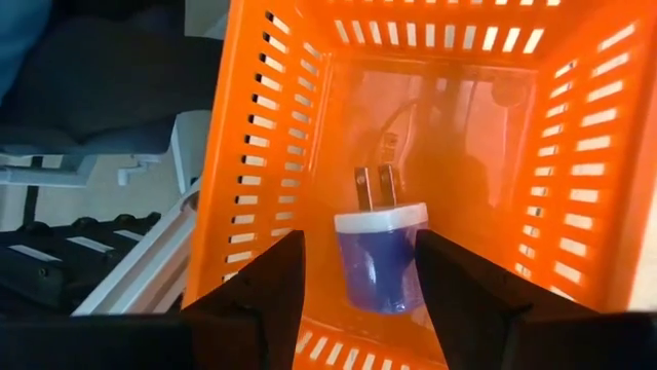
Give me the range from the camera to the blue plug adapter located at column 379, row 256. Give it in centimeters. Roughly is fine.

It's roughly 12 centimeters from the lens.

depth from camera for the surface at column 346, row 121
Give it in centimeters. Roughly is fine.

Its depth is about 15 centimeters.

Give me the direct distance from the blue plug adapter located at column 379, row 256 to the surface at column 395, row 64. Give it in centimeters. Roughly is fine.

About 8 centimeters apart.

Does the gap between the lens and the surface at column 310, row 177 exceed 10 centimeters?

yes

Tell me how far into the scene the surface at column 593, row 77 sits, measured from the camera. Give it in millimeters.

That's 94 millimeters.

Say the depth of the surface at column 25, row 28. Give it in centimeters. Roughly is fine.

The camera is 46 centimeters from the surface at column 25, row 28.

